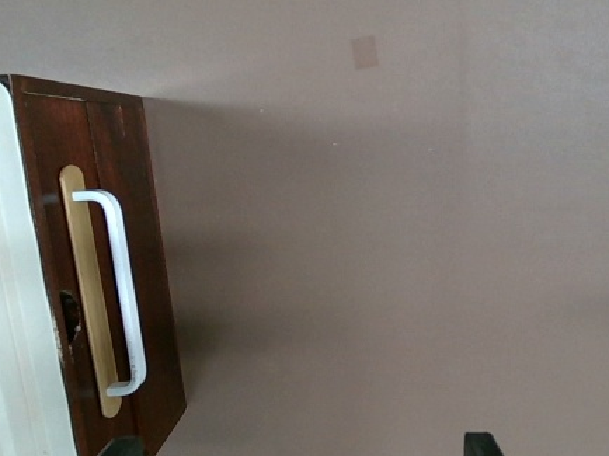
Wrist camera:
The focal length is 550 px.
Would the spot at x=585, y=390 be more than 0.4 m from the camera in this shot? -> yes
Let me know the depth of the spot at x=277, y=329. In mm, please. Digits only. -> 597
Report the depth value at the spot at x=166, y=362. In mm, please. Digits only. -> 574
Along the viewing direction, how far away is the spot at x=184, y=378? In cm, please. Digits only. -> 61.8
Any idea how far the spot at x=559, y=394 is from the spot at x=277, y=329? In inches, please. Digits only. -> 12.5
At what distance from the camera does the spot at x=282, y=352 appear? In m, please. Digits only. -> 0.601
